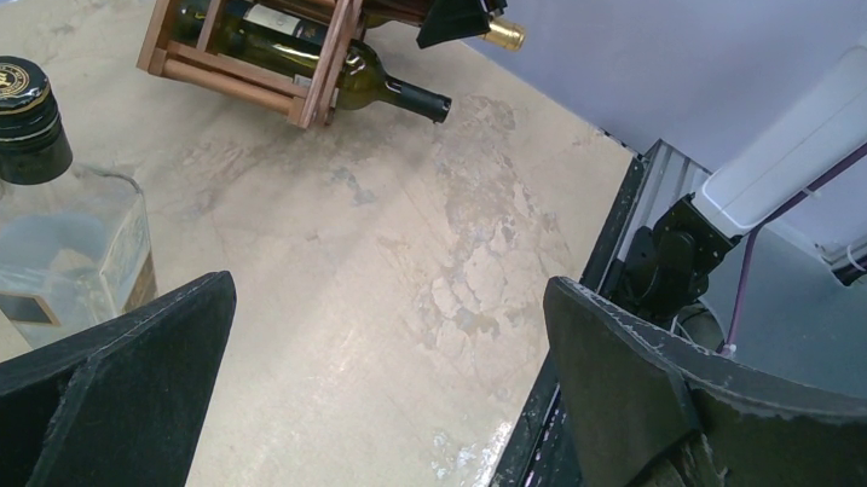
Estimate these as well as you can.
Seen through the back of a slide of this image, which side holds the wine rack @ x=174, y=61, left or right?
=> right
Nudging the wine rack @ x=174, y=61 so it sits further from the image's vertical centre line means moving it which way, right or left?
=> left
